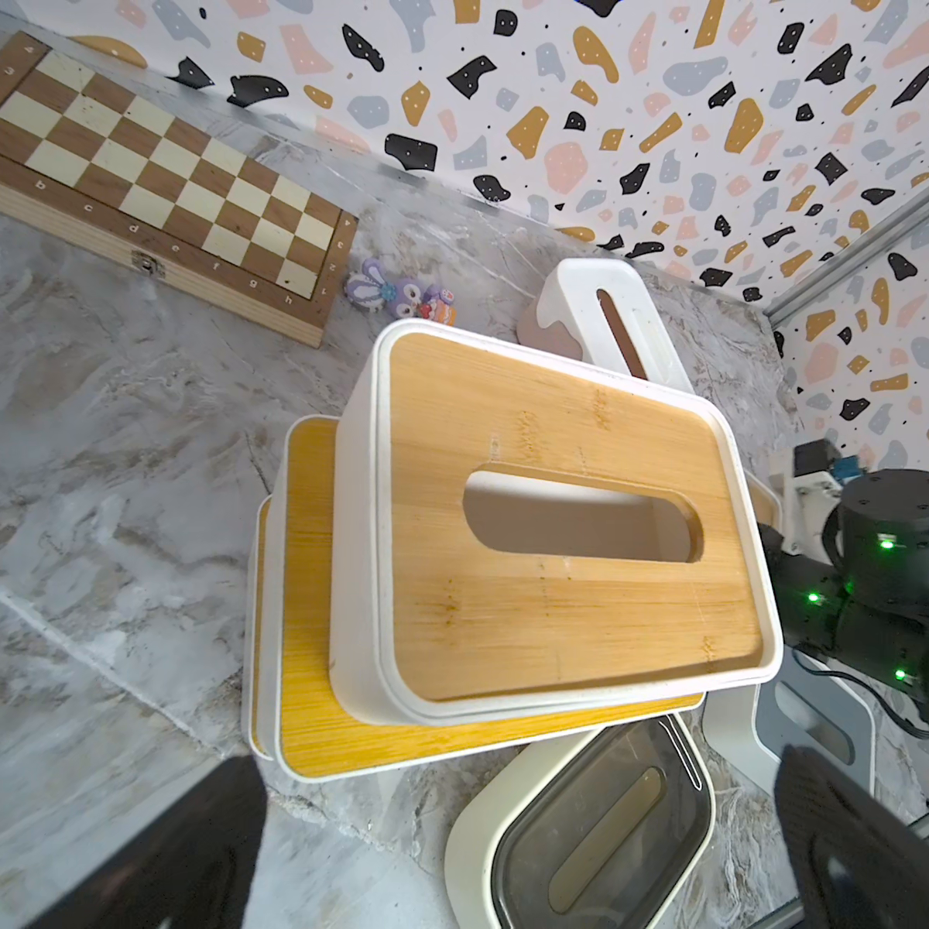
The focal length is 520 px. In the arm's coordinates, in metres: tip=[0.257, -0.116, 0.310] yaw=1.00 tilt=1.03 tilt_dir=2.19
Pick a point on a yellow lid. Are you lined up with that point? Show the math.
Yellow lid: at (313, 644)
Where the gripper would land if it went straight down: (359, 768)
Offset right in the image ≈ -0.021 m
Offset up in the image ≈ 0.036 m
Image right, in the arm's axes = (cos(yaw), sin(yaw)) = (cos(1.00), sin(1.00)) = (0.540, 0.841)
Image up, in the arm's axes = (-sin(yaw), cos(yaw)) = (-0.841, 0.540)
Move = offset right × image right + offset up × image up = -0.021 × (0.540, 0.841) + 0.036 × (-0.841, 0.540) = (-0.042, 0.002) m
Goal = tip + move = (0.257, -0.116) + (-0.042, 0.002) = (0.215, -0.114) m
Distance to move = √((-0.042)² + 0.002²) = 0.042 m
Lined up (within 0.02 m)? 0.042 ≥ 0.02, so no
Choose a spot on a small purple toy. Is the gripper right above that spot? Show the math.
Small purple toy: at (402, 294)
Where the gripper would land if it went straight down: (359, 768)
Offset right in the image ≈ 0.033 m
Offset up in the image ≈ 0.346 m
Image right, in the arm's axes = (cos(yaw), sin(yaw)) = (cos(1.00), sin(1.00)) = (0.540, 0.841)
Image up, in the arm's axes = (-sin(yaw), cos(yaw)) = (-0.841, 0.540)
Move = offset right × image right + offset up × image up = 0.033 × (0.540, 0.841) + 0.346 × (-0.841, 0.540) = (-0.273, 0.215) m
Goal = tip + move = (0.257, -0.116) + (-0.273, 0.215) = (-0.016, 0.099) m
Distance to move = √((-0.273)² + 0.215²) = 0.347 m
Lined up (within 0.02 m)? 0.347 ≥ 0.02, so no
